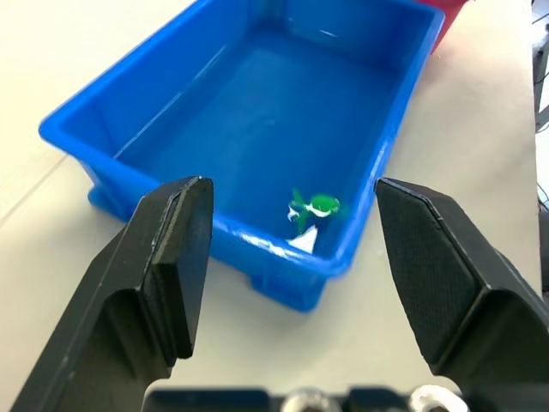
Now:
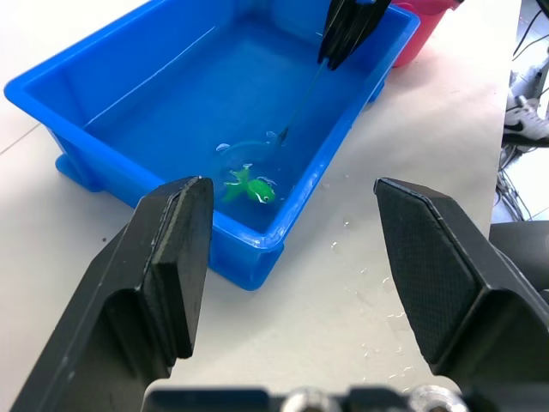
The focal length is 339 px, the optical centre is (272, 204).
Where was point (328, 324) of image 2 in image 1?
[388, 341]
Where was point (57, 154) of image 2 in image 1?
[90, 187]
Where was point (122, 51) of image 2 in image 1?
[147, 75]
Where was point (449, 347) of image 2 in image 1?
on the gripper
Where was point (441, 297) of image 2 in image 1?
on the gripper
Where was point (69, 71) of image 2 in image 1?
[98, 101]
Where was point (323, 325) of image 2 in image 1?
[383, 343]
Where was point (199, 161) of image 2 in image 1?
[233, 181]
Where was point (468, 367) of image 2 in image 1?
on the gripper
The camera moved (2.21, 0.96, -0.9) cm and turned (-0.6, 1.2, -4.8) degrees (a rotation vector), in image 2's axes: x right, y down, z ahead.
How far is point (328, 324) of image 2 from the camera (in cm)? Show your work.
Match in image 1: (388, 341)
Lens distortion: small
With the camera's turn undone = (388, 341) rotated by (0.6, -1.2, 4.8) degrees = (368, 345)
Shift in x = 368 - 328 = 40 px
Pixels from centre = 368 - 272 = 96 px
Depth = (focal length * move right - pixels from centre * move ahead) / shift = (339 * 2.21 - 96 * (-0.9)) / 40 = (749.19 - (-86.4)) / 40 = 835.59 / 40 = 20.9 cm
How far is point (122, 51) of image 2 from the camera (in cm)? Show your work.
Match in image 1: (147, 75)
Lens distortion: small
With the camera's turn undone = (147, 75) rotated by (0.6, -1.2, 4.8) degrees = (150, 59)
Shift in x = 150 - 122 = 28 px
Pixels from centre = 150 - 272 = -122 px
Depth = (focal length * move right - pixels from centre * move ahead) / shift = (339 * 2.21 - (-122) * (-0.9)) / 28 = (749.19 - 109.8) / 28 = 639.39 / 28 = 22.8 cm
